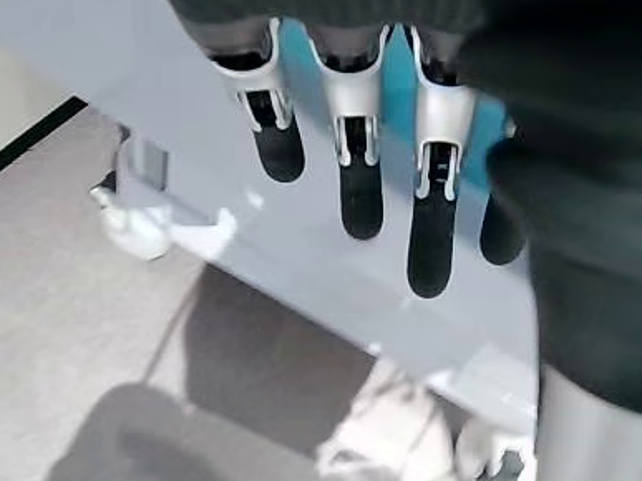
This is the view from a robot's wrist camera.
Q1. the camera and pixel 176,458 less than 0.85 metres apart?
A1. Yes

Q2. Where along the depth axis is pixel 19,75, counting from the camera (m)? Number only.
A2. 0.753

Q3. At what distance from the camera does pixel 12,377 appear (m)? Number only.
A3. 0.668

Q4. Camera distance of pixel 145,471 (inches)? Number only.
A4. 25.9

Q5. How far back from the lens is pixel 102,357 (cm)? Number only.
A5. 71.3

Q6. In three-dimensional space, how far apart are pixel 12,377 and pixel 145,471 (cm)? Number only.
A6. 19.6

